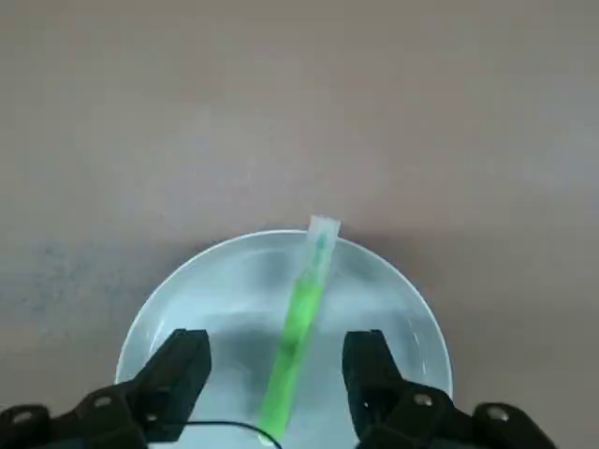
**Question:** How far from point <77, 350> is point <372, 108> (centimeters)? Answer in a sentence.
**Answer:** The actual distance between point <372, 108> and point <77, 350> is close to 22.8 centimetres.

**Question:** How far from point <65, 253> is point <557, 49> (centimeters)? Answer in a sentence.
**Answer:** The actual distance between point <557, 49> and point <65, 253> is close to 33.0 centimetres.

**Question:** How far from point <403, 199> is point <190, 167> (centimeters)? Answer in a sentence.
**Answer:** The actual distance between point <190, 167> and point <403, 199> is close to 13.1 centimetres.

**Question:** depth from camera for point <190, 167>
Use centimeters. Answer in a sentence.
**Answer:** Along the camera's viewing axis, point <190, 167> is 21.5 centimetres out.

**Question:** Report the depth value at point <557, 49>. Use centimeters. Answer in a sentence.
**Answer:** The camera's distance to point <557, 49> comes out to 23.1 centimetres.

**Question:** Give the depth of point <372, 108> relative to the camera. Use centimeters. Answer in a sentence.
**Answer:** Point <372, 108> lies at roughly 22.2 centimetres from the camera.

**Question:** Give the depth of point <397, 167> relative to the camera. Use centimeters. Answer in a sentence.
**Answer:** Point <397, 167> is at a depth of 22.3 centimetres.

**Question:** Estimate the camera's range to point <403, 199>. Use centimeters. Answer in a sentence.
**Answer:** The estimated depth of point <403, 199> from the camera is 22.4 centimetres.

